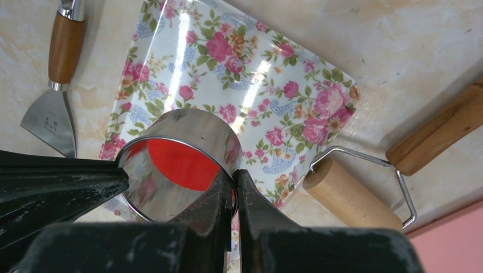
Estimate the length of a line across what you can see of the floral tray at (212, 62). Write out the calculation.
Real span ≈ 22.2 cm
Edge pixels: (123, 69), (341, 129)
Apparent span = √((341 - 123)² + (129 - 69)²) = 226 px
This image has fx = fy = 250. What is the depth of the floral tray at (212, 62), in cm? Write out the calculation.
Depth = focal length · real span / apparent span = 250 · 22.2 / 226 = 24.6 cm
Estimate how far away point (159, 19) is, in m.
0.24
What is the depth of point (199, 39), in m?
0.23
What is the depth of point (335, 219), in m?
0.28
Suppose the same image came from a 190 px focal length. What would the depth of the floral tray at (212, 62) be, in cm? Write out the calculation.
Depth = focal length · real span / apparent span = 190 · 22.2 / 226 = 18.7 cm
